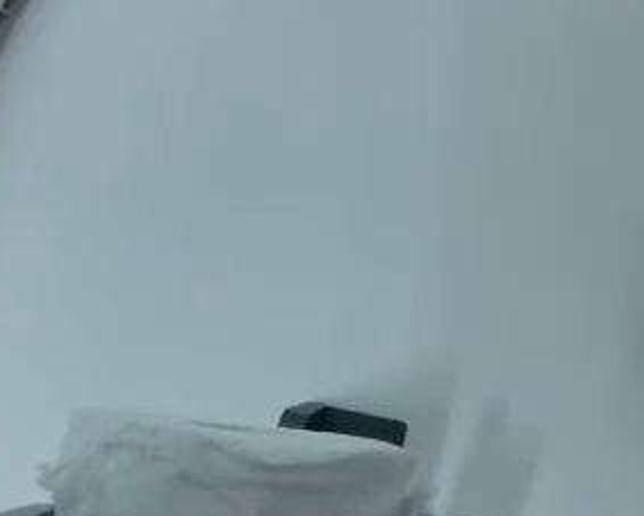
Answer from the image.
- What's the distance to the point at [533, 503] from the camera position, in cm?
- 27.4 centimeters
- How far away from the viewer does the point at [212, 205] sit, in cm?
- 46.9 centimeters
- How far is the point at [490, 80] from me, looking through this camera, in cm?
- 42.5 centimeters
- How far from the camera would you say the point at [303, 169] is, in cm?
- 44.9 centimeters
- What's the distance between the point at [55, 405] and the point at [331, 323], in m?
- 0.497 meters
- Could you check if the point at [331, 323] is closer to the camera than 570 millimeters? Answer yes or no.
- yes
